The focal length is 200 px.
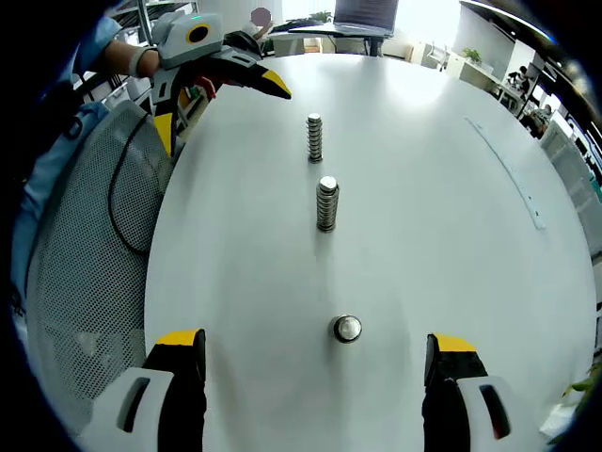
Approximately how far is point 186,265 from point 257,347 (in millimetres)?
104

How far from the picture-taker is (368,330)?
0.140m

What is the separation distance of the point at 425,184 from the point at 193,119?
2414mm

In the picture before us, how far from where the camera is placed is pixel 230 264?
16.7 centimetres

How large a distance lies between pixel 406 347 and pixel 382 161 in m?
0.198

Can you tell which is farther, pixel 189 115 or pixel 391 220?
pixel 189 115

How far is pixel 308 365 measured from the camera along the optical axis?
13.0cm

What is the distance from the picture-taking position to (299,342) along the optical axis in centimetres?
13.8

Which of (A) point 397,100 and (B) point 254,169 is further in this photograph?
(A) point 397,100

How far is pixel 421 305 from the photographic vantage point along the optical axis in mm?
144

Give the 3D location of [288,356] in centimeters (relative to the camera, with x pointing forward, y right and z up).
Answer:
(13.4, -1.7, -8.9)

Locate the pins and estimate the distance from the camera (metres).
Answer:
(347, 328), 0.090 metres

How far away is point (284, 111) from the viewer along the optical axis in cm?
27.0

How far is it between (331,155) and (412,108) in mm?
229

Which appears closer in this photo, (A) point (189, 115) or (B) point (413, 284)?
(B) point (413, 284)

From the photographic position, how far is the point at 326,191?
129 mm

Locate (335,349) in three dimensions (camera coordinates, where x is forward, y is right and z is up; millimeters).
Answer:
(135, 19, -83)

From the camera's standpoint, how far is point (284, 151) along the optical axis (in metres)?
0.225
